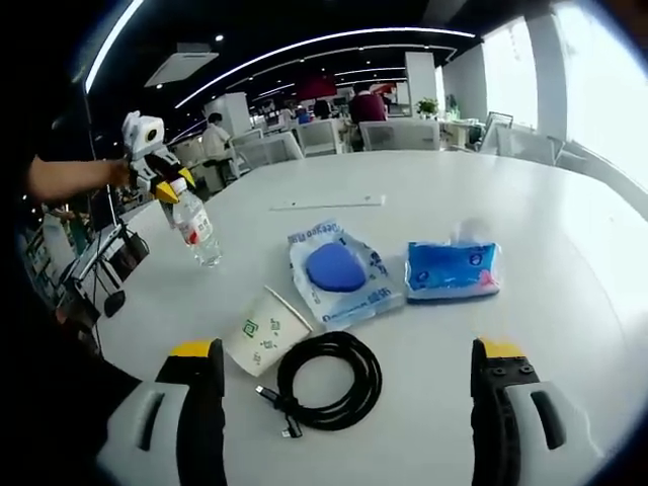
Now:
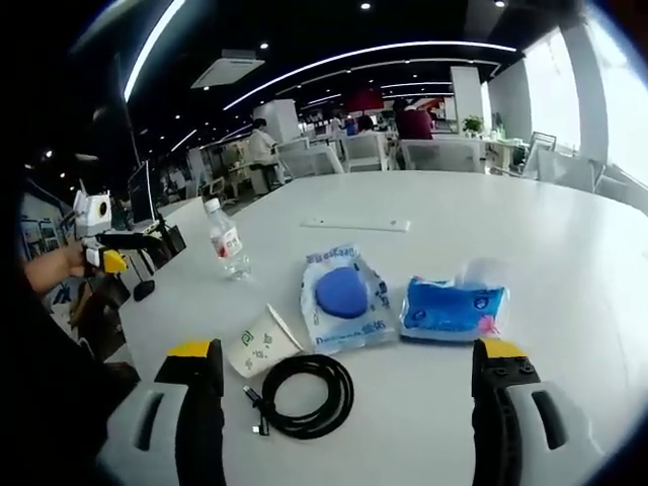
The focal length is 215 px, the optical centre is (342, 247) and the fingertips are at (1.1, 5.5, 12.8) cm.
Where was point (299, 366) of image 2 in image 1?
[314, 349]
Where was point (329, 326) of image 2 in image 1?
[332, 302]
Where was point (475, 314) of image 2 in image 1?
[473, 270]
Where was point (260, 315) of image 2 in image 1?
[259, 299]
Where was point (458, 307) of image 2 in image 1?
[456, 265]
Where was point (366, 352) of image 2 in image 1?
[376, 322]
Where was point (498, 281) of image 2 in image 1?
[487, 238]
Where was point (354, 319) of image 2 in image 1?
[356, 291]
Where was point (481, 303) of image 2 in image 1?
[476, 259]
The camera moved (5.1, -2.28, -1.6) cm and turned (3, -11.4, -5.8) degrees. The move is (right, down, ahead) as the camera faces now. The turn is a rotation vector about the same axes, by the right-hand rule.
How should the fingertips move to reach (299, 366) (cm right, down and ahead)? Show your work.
Same point in image 1: (314, 349)
Lens distortion: noticeable, but triangulation still works here
With the camera's turn undone = (314, 349) rotated by (-3, 11.4, 5.8) degrees = (346, 361)
Disparity in x = 346 - 299 = 47 px
Pixels from centre = 346 - 342 = 4 px
Depth = (focal length * move right - pixels from centre * move ahead) / disparity = (215 * 5.1 - 4 * (-1.6)) / 47 = (1096.5 - (-6.4)) / 47 = 1102.9 / 47 = 23.5 cm
Right of the camera ≈ -5.4 cm
Down from the camera ≈ 14.8 cm
Offset = (right, down, depth) - fingertips = (-5.4, 14.8, 23.5) - (1.1, 5.5, 12.8) = (-6.5, 9.3, 10.7) cm
Would closing now pinch that exact spot? no
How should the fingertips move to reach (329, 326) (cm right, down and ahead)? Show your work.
Same point in image 1: (332, 302)
Lens distortion: small
With the camera's turn undone = (332, 302) rotated by (-3, 11.4, 5.8) degrees = (369, 316)
Disparity in x = 369 - 329 = 40 px
Pixels from centre = 369 - 342 = 27 px
Depth = (focal length * move right - pixels from centre * move ahead) / disparity = (215 * 5.1 - 27 * (-1.6)) / 40 = (1096.5 - (-43.2)) / 40 = 1139.7 / 40 = 28.5 cm
Right of the camera ≈ -1.7 cm
Down from the camera ≈ 11.0 cm
Offset = (right, down, depth) - fingertips = (-1.7, 11.0, 28.5) - (1.1, 5.5, 12.8) = (-2.8, 5.5, 15.7) cm
Would closing now pinch that exact spot? no
